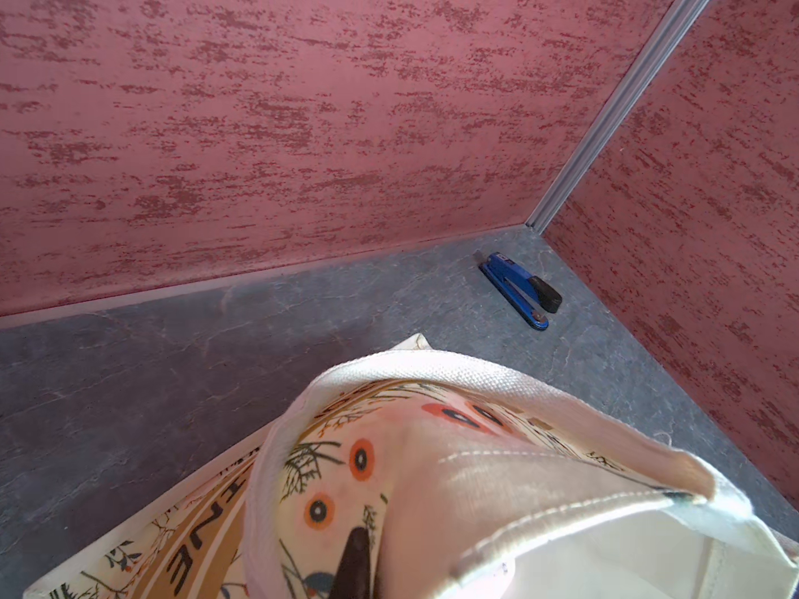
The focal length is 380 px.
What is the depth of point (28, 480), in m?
0.329
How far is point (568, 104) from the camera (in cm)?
65.4
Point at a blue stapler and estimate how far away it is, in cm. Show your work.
Pixel: (506, 274)
Edges: (490, 255), (546, 311)
Size in the image = √((546 − 490)² + (311 − 255)²) = 79 px
Real size ≈ 13.5 cm
Depth = focal length × real size / size in the image = 380 × 13.5 / 79 = 64.9 cm
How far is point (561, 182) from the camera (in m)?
0.829
